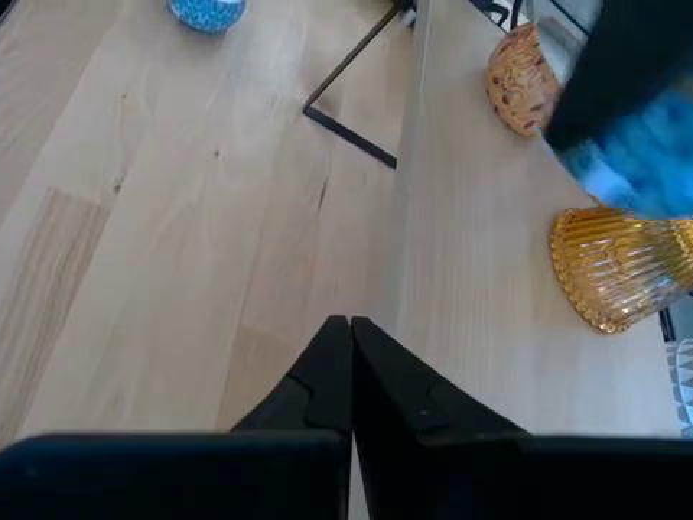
Please verify whether the lens is less than 580 millimeters from the point at column 61, row 57.
Yes.
Can you tell how far the point at column 482, row 188 is from the camera, in mm? No need to be exact. Number only.
227
Find the depth of the point at column 641, row 114. Report lengths in mm. No need to be exact. Number only.
143
Not the pixel distance, the real one: how far is the point at column 543, row 59 from the point at column 61, row 57, in mm? No need to be exact. Number only.
276
